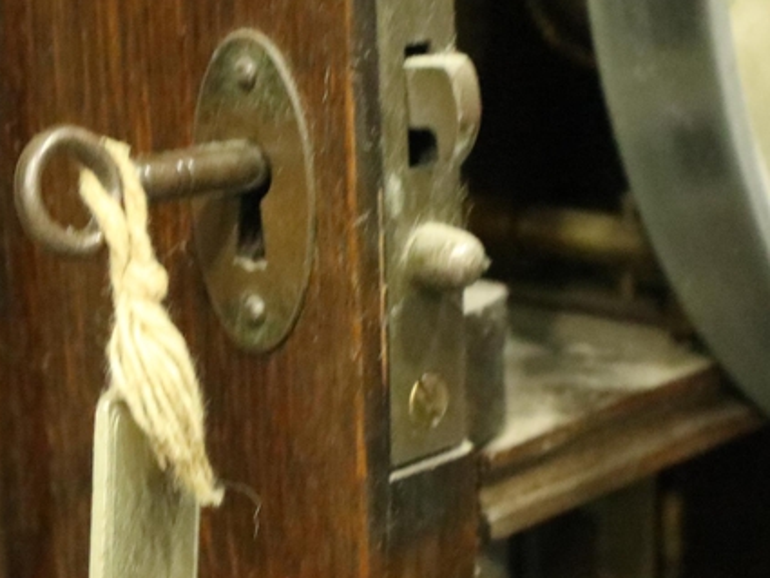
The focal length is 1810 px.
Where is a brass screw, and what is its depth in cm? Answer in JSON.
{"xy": [428, 401], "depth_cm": 27.4}
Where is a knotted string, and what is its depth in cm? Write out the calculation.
Pixel: (149, 334)
Edges: (105, 142), (203, 504)
Size in pixels = √((203 - 105)² + (504 - 142)²) = 375 px
Real size ≈ 5.3 cm
Distance = focal length · real size / size in pixels = 1810 · 5.3 / 375 = 25.6 cm
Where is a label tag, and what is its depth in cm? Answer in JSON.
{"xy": [136, 544], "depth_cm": 26.0}
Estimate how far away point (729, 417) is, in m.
0.358
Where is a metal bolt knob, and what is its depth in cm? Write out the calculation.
Pixel: (444, 258)
Edges: (406, 249), (488, 265)
Size in pixels = √((488 - 406)² + (265 - 249)²) = 84 px
Real size ≈ 1.2 cm
Distance = focal length · real size / size in pixels = 1810 · 1.2 / 84 = 25.9 cm
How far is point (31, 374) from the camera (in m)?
0.318
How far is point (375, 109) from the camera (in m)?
0.260
